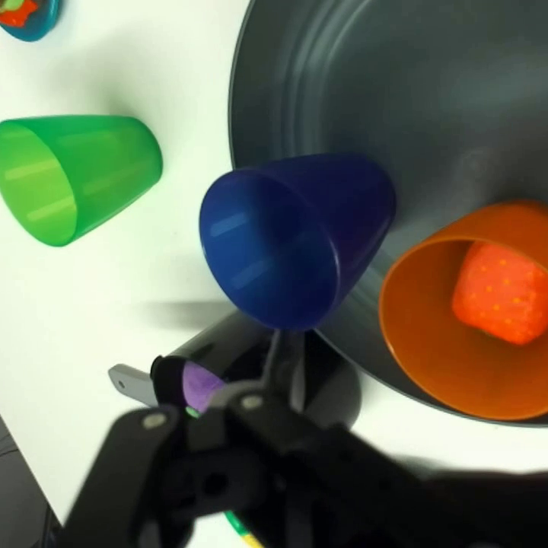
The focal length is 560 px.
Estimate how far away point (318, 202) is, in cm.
22.3
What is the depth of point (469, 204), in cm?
27.4
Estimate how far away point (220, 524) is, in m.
0.575
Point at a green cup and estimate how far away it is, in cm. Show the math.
Location: (89, 170)
Edge pixels: (72, 115), (82, 236)
Size in pixels = √((82 − 72)² + (236 − 115)²) = 121 px
True size ≈ 7.3 cm
Depth = focal length × true size ÷ size in pixels = 560 × 7.3 ÷ 121 = 33.8 cm
